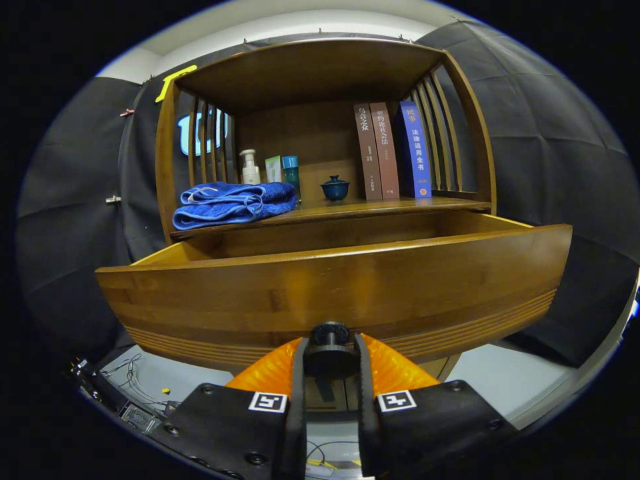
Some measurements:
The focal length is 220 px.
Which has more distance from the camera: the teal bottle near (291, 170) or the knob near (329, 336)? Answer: The teal bottle.
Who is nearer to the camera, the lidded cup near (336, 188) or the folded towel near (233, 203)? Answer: The folded towel.
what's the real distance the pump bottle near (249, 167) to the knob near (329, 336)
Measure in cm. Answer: 50.9 centimeters.
